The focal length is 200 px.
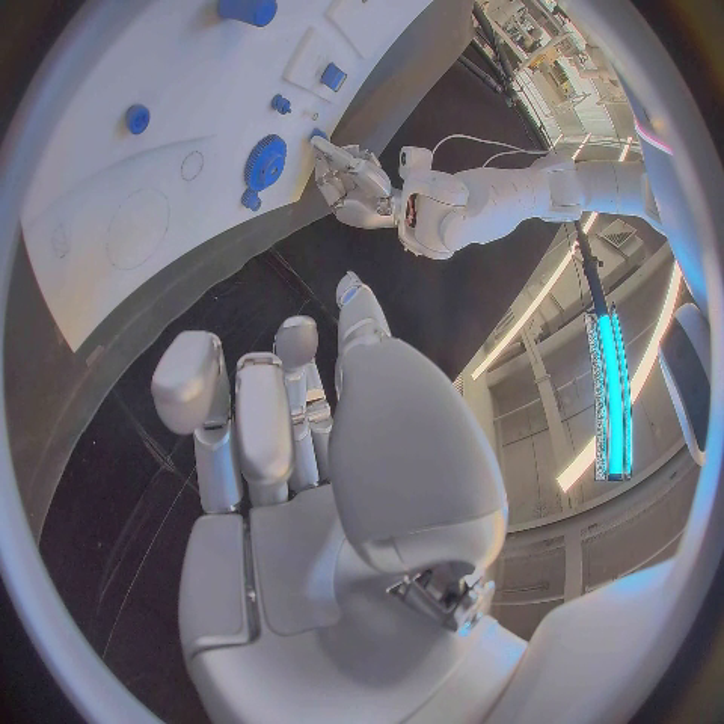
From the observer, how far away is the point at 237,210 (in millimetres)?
207

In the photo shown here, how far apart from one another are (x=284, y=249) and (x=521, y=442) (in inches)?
119.91

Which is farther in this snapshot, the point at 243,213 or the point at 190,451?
the point at 190,451

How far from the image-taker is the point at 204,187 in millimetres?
135

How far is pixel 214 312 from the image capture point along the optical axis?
0.620m

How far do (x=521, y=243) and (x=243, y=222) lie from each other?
1.452 meters

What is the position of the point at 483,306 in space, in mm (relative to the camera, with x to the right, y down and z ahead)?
(804, -276, 1123)

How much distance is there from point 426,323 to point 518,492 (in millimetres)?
2232

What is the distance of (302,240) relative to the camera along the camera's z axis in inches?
36.66

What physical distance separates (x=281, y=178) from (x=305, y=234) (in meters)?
0.763

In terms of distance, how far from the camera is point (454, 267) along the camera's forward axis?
1034 mm

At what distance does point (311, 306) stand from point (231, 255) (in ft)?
2.110

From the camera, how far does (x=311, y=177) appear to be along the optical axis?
32.3 cm

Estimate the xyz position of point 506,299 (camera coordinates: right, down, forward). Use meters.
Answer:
(0.978, -0.324, 1.094)

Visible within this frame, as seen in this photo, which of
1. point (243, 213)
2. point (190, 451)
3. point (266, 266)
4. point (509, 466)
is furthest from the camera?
point (509, 466)

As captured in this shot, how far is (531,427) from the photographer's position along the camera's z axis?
6.612ft

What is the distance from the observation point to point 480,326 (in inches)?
46.31

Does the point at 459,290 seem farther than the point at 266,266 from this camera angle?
Yes

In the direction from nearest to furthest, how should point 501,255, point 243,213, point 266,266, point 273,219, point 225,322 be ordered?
point 243,213
point 273,219
point 225,322
point 266,266
point 501,255

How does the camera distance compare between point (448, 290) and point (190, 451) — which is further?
point (448, 290)

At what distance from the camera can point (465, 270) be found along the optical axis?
1.039 m

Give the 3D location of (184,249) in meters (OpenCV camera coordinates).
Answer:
(-0.187, -0.098, 0.162)

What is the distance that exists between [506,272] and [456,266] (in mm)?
368
